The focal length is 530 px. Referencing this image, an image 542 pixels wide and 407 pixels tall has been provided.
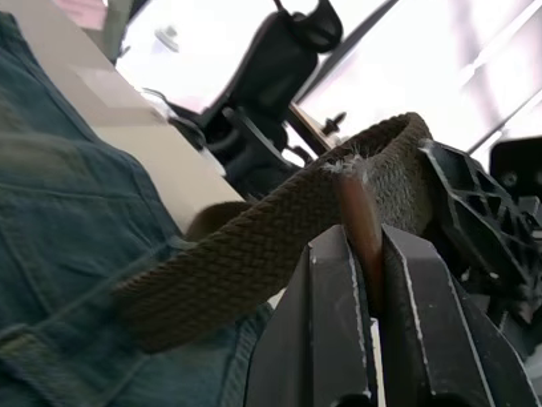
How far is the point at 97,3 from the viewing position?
980 mm

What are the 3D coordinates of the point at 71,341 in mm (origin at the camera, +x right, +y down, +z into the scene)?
(-87, 60, 235)

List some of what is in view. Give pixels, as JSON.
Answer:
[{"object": "belt", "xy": [282, 240]}]

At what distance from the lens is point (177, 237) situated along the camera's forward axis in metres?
0.400

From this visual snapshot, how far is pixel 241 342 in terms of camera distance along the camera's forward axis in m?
0.334

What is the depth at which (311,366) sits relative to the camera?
2.48 inches

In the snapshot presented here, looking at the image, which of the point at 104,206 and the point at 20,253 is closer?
the point at 20,253

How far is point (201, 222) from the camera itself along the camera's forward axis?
1.490 ft

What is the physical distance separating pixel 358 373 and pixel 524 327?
17.5 centimetres

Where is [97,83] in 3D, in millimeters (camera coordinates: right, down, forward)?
(-181, -126, 570)

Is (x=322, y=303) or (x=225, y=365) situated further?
(x=225, y=365)

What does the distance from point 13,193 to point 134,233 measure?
0.089 metres

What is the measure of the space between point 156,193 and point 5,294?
199 mm

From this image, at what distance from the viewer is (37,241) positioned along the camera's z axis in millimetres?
277

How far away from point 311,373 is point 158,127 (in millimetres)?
578

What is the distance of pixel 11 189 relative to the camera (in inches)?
11.28

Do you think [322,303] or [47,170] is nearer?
[322,303]

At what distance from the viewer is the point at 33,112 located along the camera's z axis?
39.6cm
